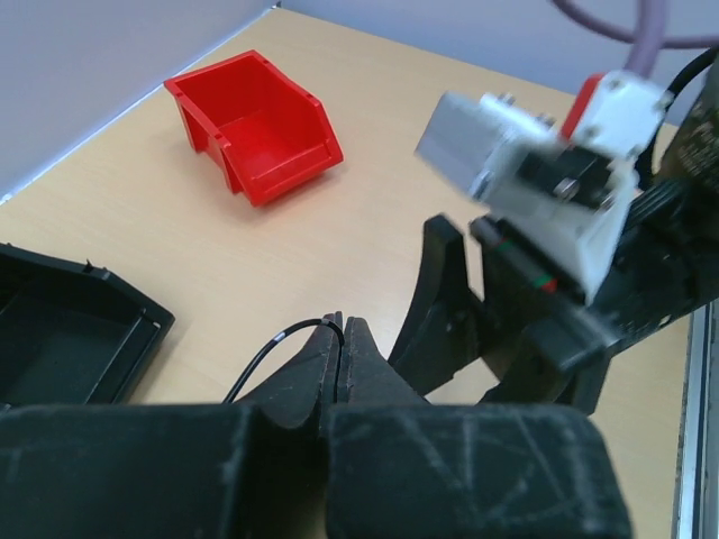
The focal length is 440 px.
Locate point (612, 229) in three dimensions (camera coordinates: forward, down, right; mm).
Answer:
(143, -15, 82)

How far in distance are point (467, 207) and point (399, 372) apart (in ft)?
1.053

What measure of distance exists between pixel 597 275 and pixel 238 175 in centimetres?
37.4

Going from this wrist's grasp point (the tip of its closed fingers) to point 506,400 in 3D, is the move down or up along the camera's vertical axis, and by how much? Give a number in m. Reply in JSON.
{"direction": "down", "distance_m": 0.034}

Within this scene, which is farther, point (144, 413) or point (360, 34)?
point (360, 34)

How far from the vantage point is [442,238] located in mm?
193

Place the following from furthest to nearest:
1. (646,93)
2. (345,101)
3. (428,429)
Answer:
1. (345,101)
2. (646,93)
3. (428,429)

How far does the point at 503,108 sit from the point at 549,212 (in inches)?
1.44

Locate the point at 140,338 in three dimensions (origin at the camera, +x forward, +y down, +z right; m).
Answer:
(0.357, 0.051, -0.181)

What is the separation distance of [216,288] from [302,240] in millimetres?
101

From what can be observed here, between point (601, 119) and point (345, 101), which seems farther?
point (345, 101)

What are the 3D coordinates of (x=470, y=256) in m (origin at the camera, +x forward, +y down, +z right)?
(0.470, -0.021, 0.115)

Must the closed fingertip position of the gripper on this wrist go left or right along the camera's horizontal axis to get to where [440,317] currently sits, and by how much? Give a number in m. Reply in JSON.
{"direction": "right", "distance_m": 0.044}

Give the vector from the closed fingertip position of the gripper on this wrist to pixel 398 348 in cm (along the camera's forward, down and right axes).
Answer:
(8.0, 2.2, 2.4)

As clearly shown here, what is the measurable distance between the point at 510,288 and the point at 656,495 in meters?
0.283

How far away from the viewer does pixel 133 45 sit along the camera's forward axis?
55.9cm

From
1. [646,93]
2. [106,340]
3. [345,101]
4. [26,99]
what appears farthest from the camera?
[345,101]

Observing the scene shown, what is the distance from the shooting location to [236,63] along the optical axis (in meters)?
0.523

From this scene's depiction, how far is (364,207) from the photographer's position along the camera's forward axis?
1.638 ft

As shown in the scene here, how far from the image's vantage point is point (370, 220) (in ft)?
1.602

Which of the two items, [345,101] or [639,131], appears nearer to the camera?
[639,131]

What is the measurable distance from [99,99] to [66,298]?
29.9 cm

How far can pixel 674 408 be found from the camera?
376 millimetres

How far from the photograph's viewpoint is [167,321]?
1.233 ft

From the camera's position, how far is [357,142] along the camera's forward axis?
22.21 inches

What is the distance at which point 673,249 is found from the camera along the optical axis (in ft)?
0.586

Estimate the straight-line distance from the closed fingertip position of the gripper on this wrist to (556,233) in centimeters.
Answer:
8.0
